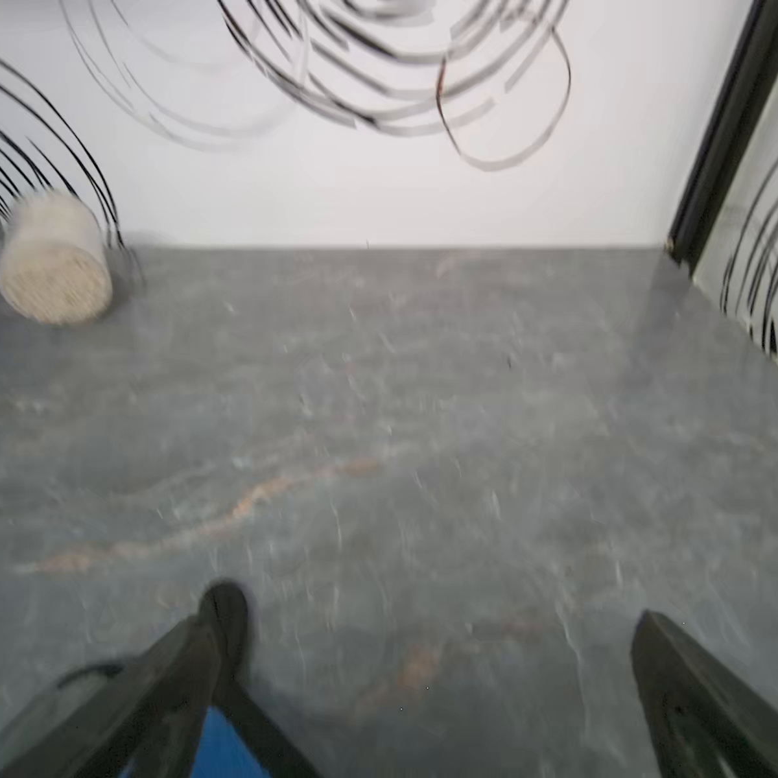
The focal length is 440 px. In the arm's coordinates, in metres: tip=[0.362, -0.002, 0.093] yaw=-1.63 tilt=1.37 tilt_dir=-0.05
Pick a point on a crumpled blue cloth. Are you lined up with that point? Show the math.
Crumpled blue cloth: pixel (220, 749)
Spot straight below the gripper: (429, 759)
Offset right in the image ≈ -0.069 m
Offset up in the image ≈ -0.001 m
Image right, in the arm's axes = (cos(yaw), sin(yaw)) = (cos(-1.63), sin(-1.63)) = (-0.059, -0.998)
Image up, in the arm's axes = (-sin(yaw), cos(yaw)) = (0.998, -0.059)
Move = offset right * image right + offset up * image up = -0.069 * (-0.059, -0.998) + (-0.001) * (0.998, -0.059) = (0.003, 0.069) m
Target = tip + move = (0.362, -0.002) + (0.003, 0.069) = (0.365, 0.067) m
Length of the move = sqrt(0.003^2 + 0.069^2) = 0.069 m
Lined up (within 0.02 m)? 0.069 >= 0.02, so no
